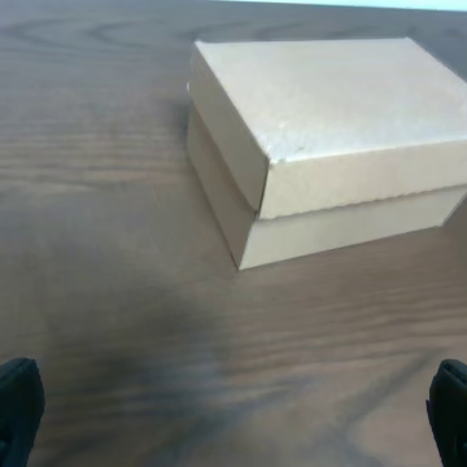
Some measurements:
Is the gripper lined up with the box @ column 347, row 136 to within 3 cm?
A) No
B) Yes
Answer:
A
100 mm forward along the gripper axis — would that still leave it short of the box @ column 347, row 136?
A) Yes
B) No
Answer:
A
